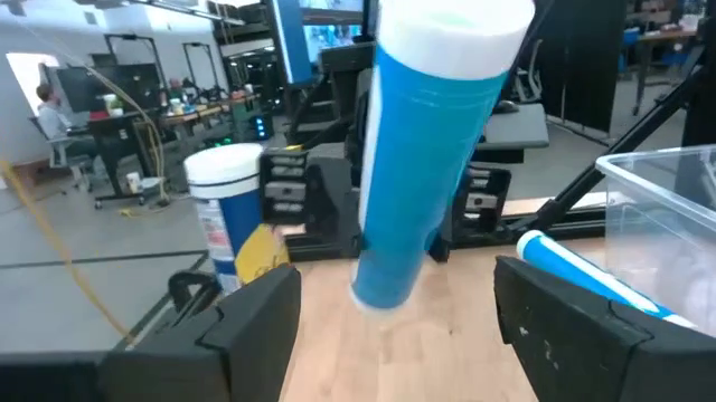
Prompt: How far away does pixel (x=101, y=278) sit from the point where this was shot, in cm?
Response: 243.2 cm.

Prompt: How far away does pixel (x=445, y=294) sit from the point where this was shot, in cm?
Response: 47.8 cm.

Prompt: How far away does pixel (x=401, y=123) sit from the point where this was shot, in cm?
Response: 13.7 cm.

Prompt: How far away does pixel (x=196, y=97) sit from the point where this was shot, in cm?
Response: 468.6 cm.

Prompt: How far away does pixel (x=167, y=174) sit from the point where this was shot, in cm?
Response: 419.1 cm.

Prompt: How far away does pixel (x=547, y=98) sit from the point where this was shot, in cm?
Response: 438.4 cm.

